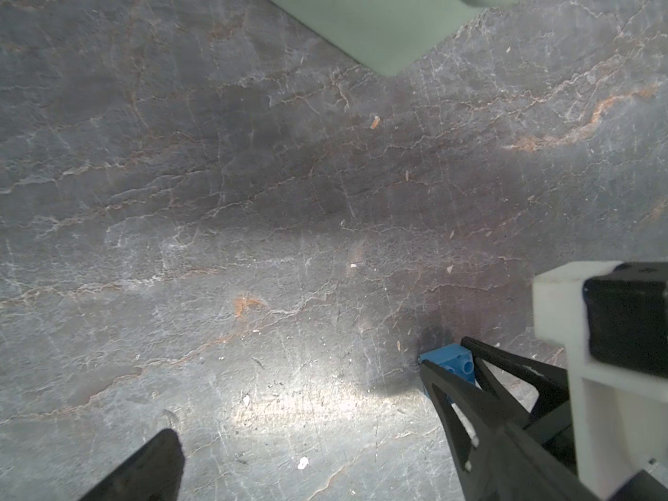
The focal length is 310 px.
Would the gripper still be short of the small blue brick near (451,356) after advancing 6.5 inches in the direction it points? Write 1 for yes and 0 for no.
0
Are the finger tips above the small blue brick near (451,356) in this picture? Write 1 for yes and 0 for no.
0
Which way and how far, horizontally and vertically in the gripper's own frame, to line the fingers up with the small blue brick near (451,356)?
right by 3.3 inches, down by 2.5 inches
